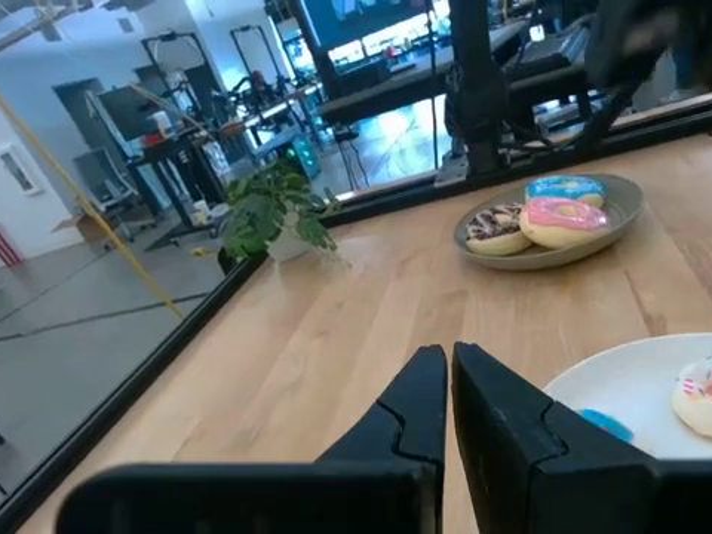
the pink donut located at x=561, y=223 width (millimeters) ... 79
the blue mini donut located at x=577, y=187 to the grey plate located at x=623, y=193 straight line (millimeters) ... 47
